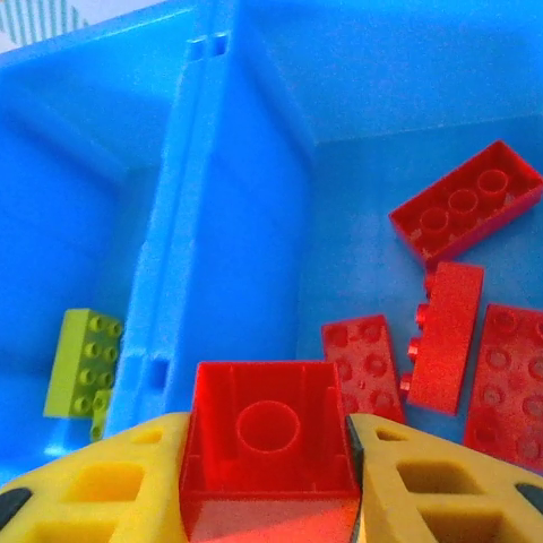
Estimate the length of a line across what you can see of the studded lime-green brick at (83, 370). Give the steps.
Physical size ≈ 6.2 cm
Edges: (74, 417), (96, 313)
Size in the image = sqrt((96 - 74)^2 + (417 - 313)^2) = 106 px
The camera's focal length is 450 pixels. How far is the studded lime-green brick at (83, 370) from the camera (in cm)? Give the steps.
Distance from the camera = focal length * physical size / size in the image = 450 * 6.2 / 106 = 26.3 cm
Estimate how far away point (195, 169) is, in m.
0.166
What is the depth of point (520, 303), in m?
0.205
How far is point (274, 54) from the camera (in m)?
0.217
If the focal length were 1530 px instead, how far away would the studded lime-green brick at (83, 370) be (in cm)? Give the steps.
Distance from the camera = focal length * physical size / size in the image = 1530 * 6.2 / 106 = 89.5 cm
